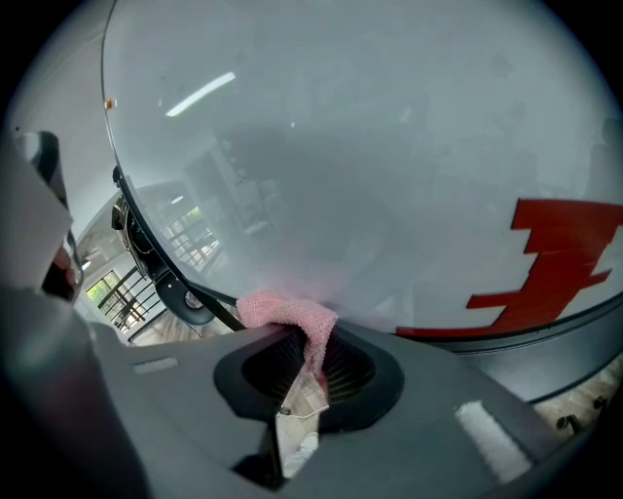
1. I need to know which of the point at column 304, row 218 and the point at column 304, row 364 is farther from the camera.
The point at column 304, row 364.
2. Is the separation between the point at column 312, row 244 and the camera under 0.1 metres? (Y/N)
Y.
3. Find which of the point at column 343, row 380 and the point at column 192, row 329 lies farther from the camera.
The point at column 192, row 329.
